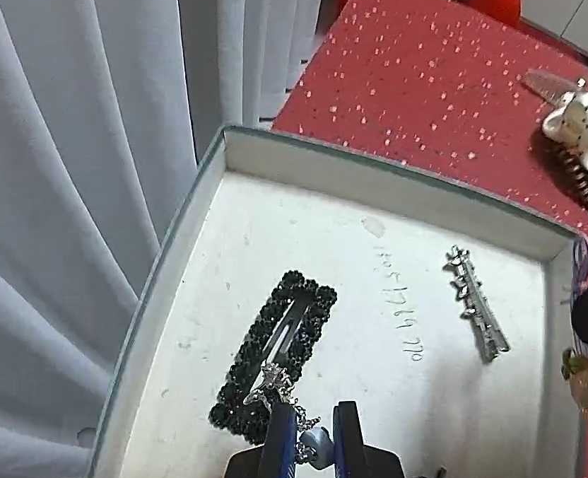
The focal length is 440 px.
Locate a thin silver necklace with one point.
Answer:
[287,397]

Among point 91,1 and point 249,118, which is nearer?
point 91,1

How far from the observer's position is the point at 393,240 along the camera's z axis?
23.5 cm

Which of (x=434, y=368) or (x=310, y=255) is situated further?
(x=310, y=255)

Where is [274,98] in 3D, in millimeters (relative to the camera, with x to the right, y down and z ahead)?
(-44, -305, 914)

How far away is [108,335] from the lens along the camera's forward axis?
0.50m

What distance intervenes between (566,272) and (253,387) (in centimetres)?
18.7

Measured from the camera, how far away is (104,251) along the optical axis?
1.280 ft

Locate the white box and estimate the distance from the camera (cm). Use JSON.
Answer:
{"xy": [241, 153], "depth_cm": 23.6}

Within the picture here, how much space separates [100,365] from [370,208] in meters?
0.45

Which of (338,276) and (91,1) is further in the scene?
(91,1)

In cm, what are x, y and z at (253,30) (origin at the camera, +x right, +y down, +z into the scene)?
(-6.5, -32.9, 62.8)

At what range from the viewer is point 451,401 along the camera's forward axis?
19.3cm

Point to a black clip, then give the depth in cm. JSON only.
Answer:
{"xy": [276, 351], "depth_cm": 19.3}

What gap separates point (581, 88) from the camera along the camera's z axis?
0.972ft

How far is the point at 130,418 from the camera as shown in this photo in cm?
17.2

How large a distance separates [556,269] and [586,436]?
10.6cm

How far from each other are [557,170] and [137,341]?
30.8 centimetres

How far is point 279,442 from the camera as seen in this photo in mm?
97

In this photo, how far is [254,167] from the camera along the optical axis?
24.3 centimetres
